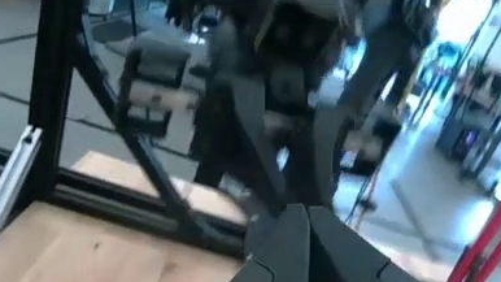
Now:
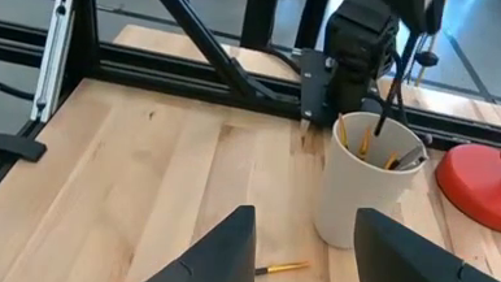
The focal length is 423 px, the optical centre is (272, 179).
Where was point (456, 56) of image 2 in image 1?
[396, 198]
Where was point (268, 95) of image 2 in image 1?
[212, 236]
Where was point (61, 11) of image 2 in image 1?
[28, 140]
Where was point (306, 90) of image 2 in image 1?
[251, 233]
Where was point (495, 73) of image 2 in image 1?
[430, 215]
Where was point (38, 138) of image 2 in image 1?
out of view
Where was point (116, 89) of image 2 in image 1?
[66, 215]
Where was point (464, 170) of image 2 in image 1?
out of view
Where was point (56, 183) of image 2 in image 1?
out of view
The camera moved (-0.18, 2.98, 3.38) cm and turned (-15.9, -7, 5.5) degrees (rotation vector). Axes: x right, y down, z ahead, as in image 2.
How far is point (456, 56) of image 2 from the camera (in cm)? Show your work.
In image 1: (396, 198)
Lens distortion: small
Without the rotation = (396, 198) rotated by (15.9, 7, -5.5) degrees = (455, 61)
Disparity in y = 61 - 56 = 5 px, too small to triangulate
Depth by eye ≈ 323.5 cm
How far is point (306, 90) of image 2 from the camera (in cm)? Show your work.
In image 1: (251, 233)
Lens distortion: small
Without the rotation = (251, 233) rotated by (15.9, 7, -5.5) degrees = (303, 114)
Disparity in y = 114 - 90 = 24 px
Pixels from centre = 114 - 179 = -65 px
Depth = (focal length * move down - pixels from centre * move ahead) / disparity = (423 * 2.98 - (-65) * 3.38) / 24 = (1260.54 - (-219.7)) / 24 = 1480.24 / 24 = 61.7 cm
